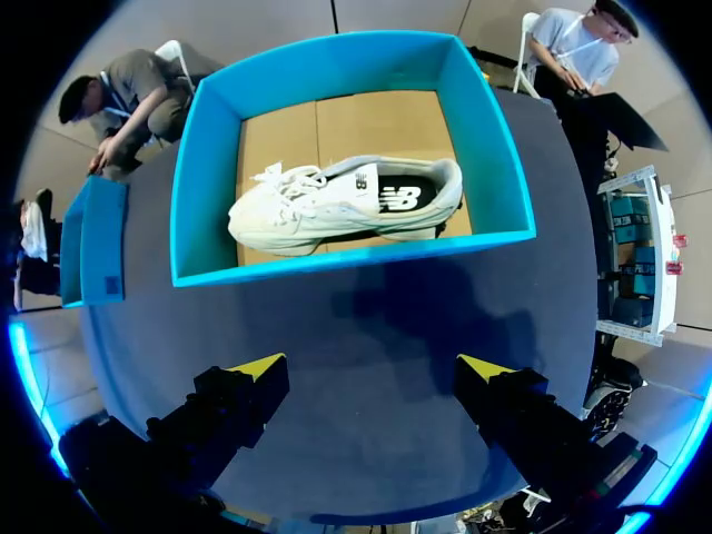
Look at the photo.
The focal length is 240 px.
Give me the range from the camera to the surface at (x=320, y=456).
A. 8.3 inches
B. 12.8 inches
B

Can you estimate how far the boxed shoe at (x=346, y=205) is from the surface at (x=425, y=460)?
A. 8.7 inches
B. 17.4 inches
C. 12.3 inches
B

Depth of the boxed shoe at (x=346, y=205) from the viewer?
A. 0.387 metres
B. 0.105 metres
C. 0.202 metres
C

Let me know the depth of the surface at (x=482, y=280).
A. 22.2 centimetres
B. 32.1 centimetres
B

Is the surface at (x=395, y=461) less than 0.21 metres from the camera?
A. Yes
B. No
B

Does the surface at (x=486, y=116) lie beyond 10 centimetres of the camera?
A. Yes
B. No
A

